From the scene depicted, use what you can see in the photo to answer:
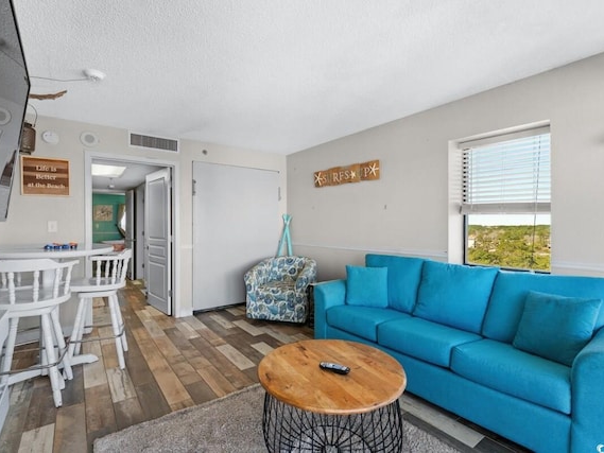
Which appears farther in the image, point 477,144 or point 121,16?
point 477,144

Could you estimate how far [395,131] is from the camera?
347cm

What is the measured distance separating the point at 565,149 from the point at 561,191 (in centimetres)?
31

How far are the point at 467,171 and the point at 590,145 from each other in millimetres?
947

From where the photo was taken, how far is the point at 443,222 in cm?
306

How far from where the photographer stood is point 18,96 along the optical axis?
1.39 meters

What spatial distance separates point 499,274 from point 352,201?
191 centimetres

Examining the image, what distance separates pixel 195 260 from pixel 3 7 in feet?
11.4

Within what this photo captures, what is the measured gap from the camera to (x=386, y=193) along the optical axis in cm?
356

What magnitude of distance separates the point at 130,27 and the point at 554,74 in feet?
9.60

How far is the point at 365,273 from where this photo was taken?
304cm

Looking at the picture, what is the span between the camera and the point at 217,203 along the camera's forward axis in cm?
439

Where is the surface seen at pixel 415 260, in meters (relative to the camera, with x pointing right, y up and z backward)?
(1.07, -0.32, -2.98)

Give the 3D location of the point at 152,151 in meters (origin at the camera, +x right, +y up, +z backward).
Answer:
(-1.88, 0.95, -3.88)

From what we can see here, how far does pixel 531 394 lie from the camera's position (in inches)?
64.9

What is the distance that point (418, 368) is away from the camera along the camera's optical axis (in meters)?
2.19

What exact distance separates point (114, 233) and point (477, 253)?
30.7 feet

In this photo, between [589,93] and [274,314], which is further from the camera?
[274,314]

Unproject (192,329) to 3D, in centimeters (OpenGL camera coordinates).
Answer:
(-128, -120, -362)

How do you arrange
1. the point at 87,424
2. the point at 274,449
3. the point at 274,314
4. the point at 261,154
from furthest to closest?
the point at 261,154, the point at 274,314, the point at 87,424, the point at 274,449

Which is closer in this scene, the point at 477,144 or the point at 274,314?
the point at 477,144

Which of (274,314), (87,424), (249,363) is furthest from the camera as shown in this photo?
(274,314)

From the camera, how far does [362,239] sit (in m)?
3.84
